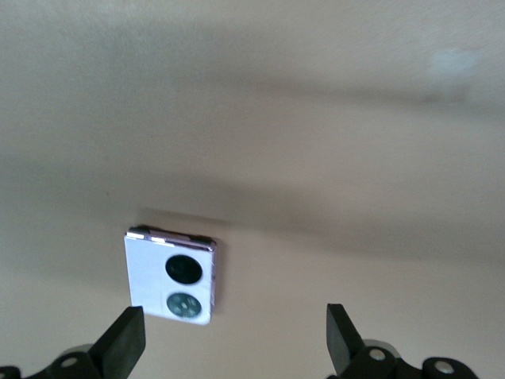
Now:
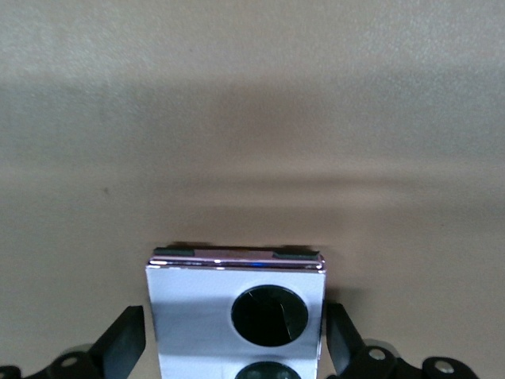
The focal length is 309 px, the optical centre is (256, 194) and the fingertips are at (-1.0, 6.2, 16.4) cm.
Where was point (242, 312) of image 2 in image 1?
[171, 266]
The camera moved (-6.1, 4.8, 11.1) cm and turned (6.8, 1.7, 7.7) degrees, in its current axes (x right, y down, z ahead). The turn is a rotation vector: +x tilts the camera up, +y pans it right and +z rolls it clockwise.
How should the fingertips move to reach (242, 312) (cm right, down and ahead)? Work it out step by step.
Same point in image 1: (171, 266)
Lens distortion: small
Without the rotation = (171, 266) rotated by (-6.8, -1.7, -7.7) degrees = (171, 319)
Disparity in x = 171 - 242 = -71 px
Pixels from centre = 171 - 256 = -85 px
Depth = (focal length * move right - pixels from centre * move ahead) / disparity = (309 * (-6.1) - (-85) * 11.1) / (-71) = (-1884.9 - (-943.5)) / (-71) = -941.4 / (-71) = 13.3 cm
Right of the camera = (x - centre x) * depth / focal length = (242 - 256) * 13.3 / 309 = -0.6 cm
Down from the camera = (y - centre y) * depth / focal length = (312 - 194) * 13.3 / 309 = 5.1 cm
From the fingertips = (right, down, depth) - fingertips = (-0.6, 5.1, 13.3) - (-1.0, 6.2, 16.4) = (0.4, -1.1, -3.1) cm
Is that point where the fingertips would close? maybe
